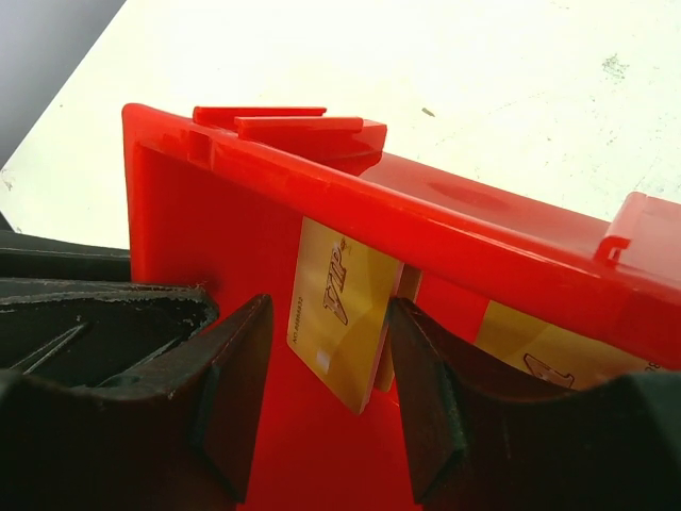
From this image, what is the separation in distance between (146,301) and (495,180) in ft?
0.826

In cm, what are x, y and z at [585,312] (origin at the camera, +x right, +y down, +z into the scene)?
(3.9, 0.9, 6.6)

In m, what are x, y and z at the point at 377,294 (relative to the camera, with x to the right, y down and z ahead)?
(0.013, 0.013, 0.140)

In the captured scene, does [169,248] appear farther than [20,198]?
No

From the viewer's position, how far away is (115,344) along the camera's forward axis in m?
0.124

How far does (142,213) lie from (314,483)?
0.108 m

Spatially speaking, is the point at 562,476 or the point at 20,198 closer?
the point at 562,476

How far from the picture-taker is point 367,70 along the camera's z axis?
1.158 ft

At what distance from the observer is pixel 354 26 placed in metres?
0.367

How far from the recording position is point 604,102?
0.931ft

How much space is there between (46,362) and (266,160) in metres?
0.089

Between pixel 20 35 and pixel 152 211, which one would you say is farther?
pixel 20 35

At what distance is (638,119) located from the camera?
0.274 metres

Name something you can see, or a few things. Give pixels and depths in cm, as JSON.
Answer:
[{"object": "credit cards", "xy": [341, 303], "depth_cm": 15.2}]

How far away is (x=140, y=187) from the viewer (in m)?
0.117

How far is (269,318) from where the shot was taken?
0.143 metres

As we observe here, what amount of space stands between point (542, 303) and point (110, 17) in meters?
0.638

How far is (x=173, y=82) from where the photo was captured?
42.8cm
